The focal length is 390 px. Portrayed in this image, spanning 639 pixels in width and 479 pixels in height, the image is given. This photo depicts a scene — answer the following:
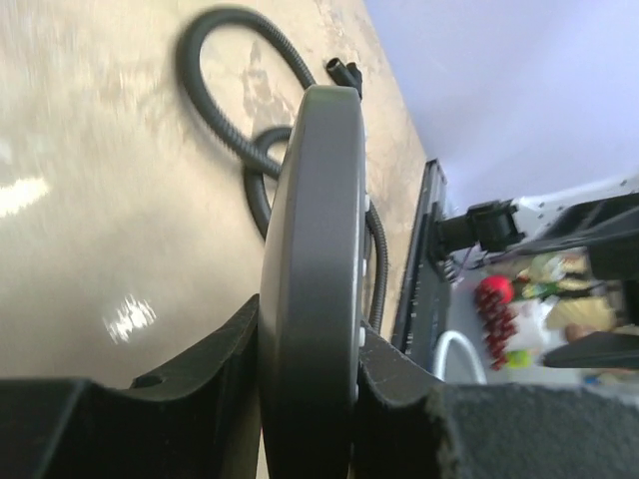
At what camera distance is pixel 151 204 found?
216mm

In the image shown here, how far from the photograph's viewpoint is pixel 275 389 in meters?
0.069

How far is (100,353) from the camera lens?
0.171m

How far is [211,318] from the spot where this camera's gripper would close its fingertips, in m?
0.105

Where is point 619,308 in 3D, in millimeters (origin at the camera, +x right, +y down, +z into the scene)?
(220, 49, 287)

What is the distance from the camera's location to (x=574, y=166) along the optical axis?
0.881 m

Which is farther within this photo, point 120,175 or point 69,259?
point 120,175

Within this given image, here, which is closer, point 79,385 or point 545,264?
point 79,385

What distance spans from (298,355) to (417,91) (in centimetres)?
92.3

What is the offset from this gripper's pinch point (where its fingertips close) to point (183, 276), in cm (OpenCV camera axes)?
(-7.3, -0.5, 7.3)

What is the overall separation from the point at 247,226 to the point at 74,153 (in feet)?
0.397

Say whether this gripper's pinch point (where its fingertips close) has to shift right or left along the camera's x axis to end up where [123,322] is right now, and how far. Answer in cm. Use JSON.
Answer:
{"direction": "left", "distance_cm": 8.8}

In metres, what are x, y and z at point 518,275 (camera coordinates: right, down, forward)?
(0.530, 0.091, 1.064)

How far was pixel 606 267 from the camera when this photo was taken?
283 mm

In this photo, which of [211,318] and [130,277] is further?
[211,318]

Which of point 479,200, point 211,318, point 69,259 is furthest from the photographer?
point 479,200

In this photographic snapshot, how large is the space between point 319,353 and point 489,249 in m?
0.674

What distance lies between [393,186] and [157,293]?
482mm

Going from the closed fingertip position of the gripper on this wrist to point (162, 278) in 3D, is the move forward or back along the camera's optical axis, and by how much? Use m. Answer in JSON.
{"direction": "forward", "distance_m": 0.061}

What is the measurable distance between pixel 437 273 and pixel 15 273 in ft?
2.051

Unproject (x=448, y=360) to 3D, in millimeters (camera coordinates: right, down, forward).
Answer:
(190, 182, 598)

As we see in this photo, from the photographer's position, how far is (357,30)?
27.24 inches

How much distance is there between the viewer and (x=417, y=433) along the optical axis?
3.7cm

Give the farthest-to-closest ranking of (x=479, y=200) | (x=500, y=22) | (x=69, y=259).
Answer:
(x=479, y=200)
(x=500, y=22)
(x=69, y=259)

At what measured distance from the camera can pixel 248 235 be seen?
11.09 inches

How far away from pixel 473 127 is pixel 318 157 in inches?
36.30

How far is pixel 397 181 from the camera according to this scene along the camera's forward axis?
0.659 meters
